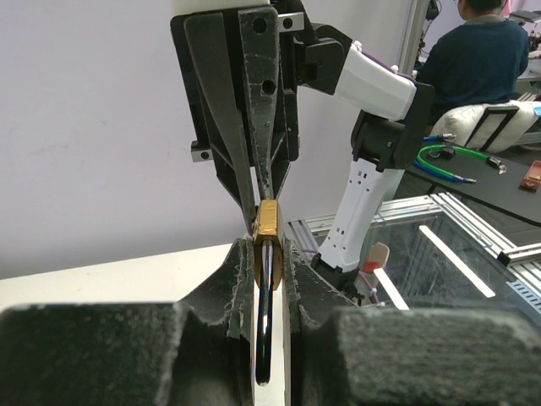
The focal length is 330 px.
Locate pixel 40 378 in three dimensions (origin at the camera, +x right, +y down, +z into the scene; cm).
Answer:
(-2.1, 1.6, 3.0)

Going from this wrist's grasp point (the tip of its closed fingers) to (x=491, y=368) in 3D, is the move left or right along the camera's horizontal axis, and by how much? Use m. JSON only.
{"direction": "right", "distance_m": 0.020}

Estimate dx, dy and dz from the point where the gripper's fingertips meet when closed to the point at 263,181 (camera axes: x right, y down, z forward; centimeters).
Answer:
(-0.4, -3.2, 3.3)

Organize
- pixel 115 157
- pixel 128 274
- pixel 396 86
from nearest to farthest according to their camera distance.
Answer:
1. pixel 396 86
2. pixel 115 157
3. pixel 128 274

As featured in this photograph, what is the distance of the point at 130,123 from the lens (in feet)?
2.250

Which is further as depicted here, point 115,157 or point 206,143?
point 115,157

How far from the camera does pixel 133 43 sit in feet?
1.991

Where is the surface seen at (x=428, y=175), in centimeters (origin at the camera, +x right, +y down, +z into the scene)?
(55.6, -10.9, 116.5)

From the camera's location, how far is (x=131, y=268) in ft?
2.586

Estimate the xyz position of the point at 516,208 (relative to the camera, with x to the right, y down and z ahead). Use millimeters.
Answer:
(743, 6, 989)

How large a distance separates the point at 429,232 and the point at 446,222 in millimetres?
76

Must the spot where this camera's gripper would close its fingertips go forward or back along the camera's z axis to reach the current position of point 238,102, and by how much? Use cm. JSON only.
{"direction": "forward", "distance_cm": 3.8}

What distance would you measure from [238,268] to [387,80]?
385mm

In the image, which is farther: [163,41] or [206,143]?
[163,41]

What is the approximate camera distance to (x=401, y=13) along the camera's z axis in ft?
2.221

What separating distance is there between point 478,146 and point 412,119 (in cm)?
152.1

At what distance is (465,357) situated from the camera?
1.20 inches

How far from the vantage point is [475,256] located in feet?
2.740

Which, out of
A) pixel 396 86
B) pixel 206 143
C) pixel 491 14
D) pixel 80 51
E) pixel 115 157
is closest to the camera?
pixel 206 143

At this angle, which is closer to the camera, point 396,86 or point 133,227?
point 396,86

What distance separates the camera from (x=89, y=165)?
71.3 cm

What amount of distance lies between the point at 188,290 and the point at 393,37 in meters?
0.703

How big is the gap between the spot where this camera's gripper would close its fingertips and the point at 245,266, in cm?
4.1

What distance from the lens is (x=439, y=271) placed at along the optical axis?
2.623ft

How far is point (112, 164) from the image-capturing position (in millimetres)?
724

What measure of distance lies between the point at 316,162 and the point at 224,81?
2.252 feet

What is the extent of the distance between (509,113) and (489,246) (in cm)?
111.5
